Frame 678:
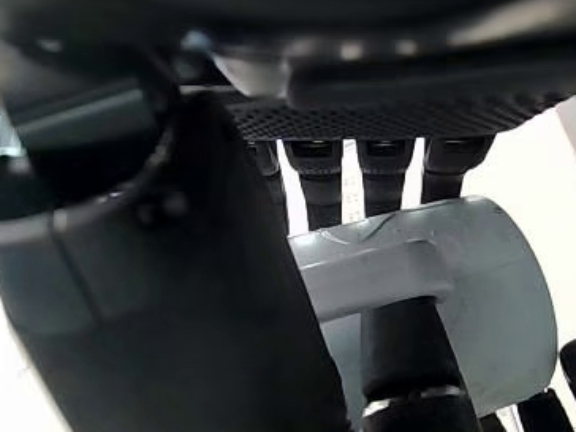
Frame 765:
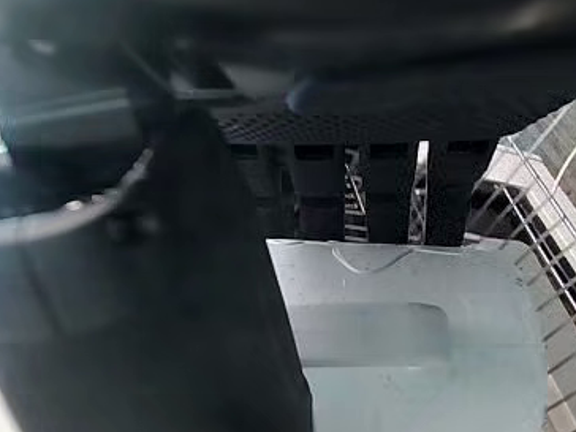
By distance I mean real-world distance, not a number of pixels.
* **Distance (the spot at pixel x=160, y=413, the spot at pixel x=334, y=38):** 45 mm
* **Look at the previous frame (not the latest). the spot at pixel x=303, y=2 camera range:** 48 mm
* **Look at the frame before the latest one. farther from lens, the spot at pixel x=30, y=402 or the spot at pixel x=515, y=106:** The spot at pixel x=30, y=402
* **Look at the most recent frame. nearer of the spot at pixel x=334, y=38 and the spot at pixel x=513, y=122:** The spot at pixel x=334, y=38
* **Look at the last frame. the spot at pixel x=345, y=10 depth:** 50 mm
